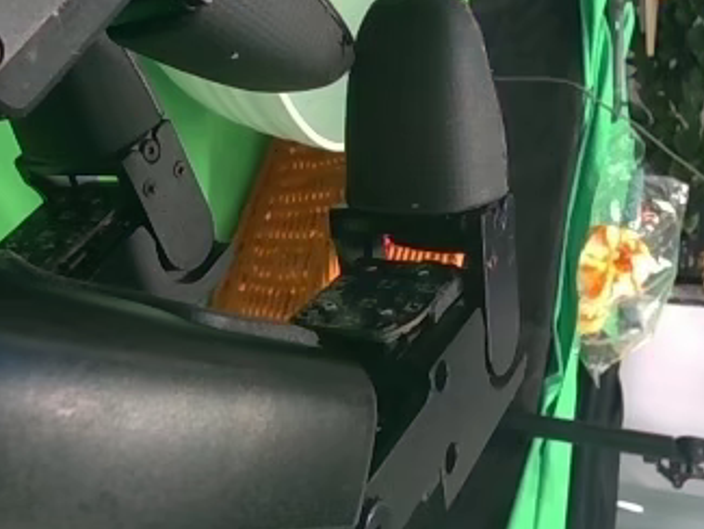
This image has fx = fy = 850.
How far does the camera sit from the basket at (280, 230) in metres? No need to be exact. About 0.46 m.
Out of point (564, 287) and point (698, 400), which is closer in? Point (564, 287).
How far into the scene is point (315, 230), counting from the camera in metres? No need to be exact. About 0.44 m.
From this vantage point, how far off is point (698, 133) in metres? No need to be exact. About 3.80 m.
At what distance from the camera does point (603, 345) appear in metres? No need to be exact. About 1.11 m.
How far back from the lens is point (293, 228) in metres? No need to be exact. About 0.45 m.
